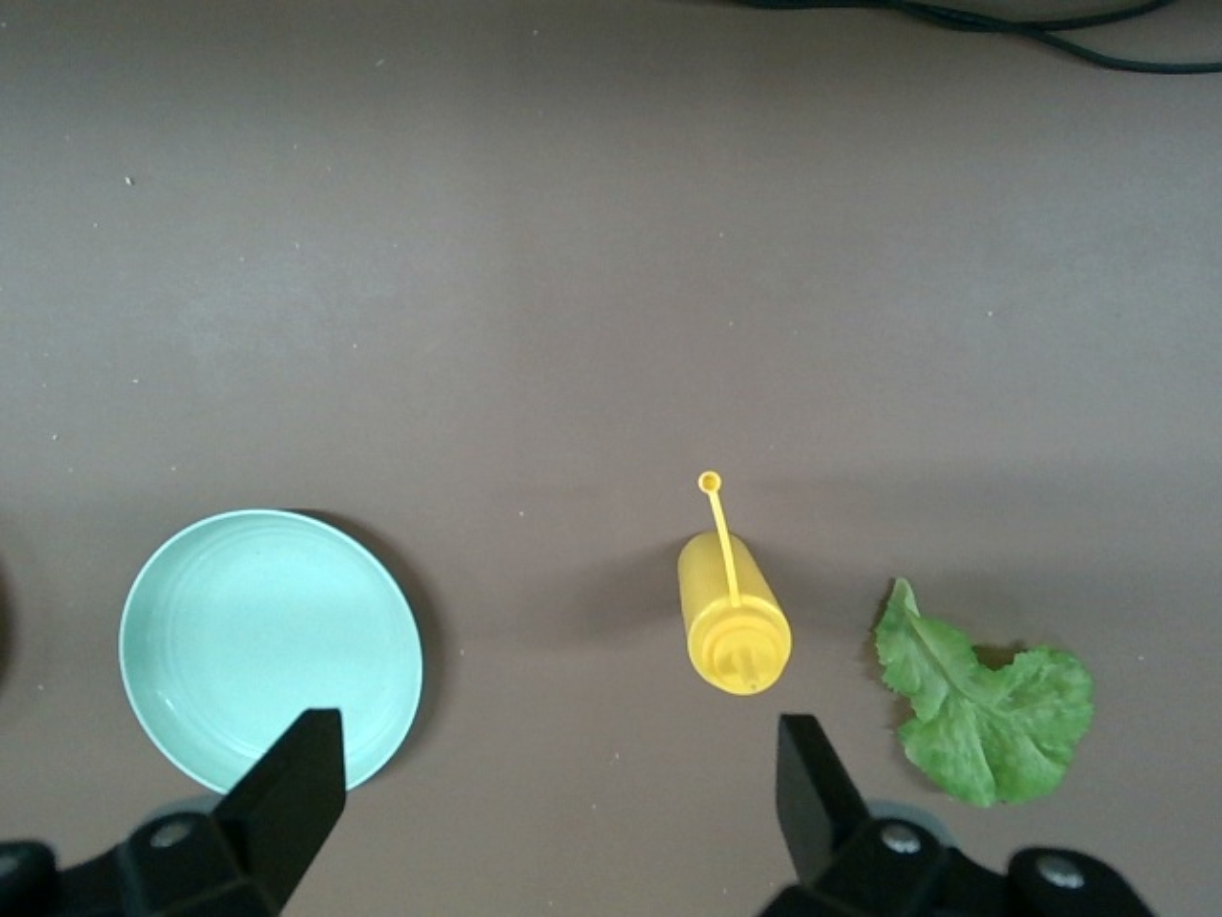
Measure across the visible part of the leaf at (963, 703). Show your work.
Actual size ≈ 13.1 cm
Opposite edges: (884, 668), (1073, 752)
Size in the image = sqrt((1073 - 884)^2 + (752 - 668)^2) = 207 px
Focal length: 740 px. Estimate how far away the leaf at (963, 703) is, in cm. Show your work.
Depth = focal length * actual size / size in the image = 740 * 13.1 / 207 = 46.8 cm
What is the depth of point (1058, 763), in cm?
46.6
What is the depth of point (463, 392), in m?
0.47
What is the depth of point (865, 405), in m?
0.46
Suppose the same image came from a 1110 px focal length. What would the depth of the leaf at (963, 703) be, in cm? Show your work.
Depth = focal length * actual size / size in the image = 1110 * 13.1 / 207 = 70.2 cm
